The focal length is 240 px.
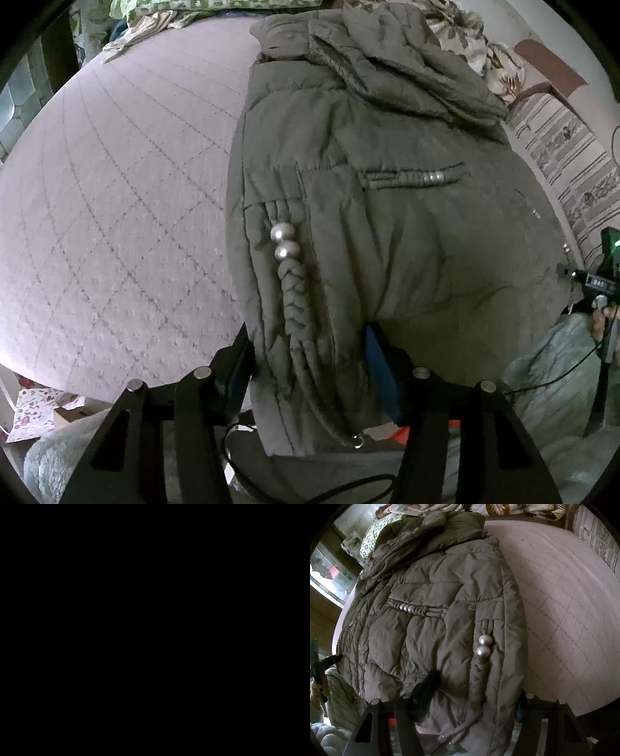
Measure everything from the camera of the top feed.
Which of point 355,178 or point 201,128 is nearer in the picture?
point 355,178

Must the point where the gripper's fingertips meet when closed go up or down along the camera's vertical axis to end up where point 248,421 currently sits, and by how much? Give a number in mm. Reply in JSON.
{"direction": "down", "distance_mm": 41}

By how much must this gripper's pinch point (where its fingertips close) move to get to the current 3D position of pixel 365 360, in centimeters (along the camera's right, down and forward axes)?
(2.6, 0.7, -3.2)

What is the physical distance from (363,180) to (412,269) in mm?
59

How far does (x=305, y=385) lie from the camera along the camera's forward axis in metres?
0.087

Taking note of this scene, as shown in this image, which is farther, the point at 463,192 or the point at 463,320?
the point at 463,192

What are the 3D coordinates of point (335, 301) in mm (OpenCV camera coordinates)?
(11, 15, 100)

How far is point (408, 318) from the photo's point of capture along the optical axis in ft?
0.372

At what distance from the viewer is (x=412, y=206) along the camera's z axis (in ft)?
0.453

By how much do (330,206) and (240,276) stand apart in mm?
55

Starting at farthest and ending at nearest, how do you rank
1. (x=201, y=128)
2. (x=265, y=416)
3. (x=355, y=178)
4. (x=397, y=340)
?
(x=201, y=128) > (x=355, y=178) > (x=397, y=340) > (x=265, y=416)

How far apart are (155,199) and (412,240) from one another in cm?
16.1

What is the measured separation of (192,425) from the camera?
0.159ft

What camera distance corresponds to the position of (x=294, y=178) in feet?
0.389

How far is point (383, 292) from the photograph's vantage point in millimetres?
112

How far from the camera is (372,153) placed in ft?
0.462

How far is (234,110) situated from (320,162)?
0.118 m

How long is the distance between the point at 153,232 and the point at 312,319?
105 mm

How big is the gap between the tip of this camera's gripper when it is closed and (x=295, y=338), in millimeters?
39

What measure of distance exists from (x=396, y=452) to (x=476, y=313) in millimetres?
100

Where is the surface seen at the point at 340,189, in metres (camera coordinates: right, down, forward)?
(0.017, -0.041, 0.122)

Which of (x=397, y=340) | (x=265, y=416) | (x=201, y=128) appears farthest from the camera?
(x=201, y=128)

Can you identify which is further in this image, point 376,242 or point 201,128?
point 201,128

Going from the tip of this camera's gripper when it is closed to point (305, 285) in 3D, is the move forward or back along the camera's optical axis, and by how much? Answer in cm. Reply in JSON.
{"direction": "back", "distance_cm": 3.1}

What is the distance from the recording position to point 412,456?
40 mm

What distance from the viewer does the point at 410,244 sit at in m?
0.126

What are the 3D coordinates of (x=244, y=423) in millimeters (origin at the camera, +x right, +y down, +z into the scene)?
(-32, 78, 96)
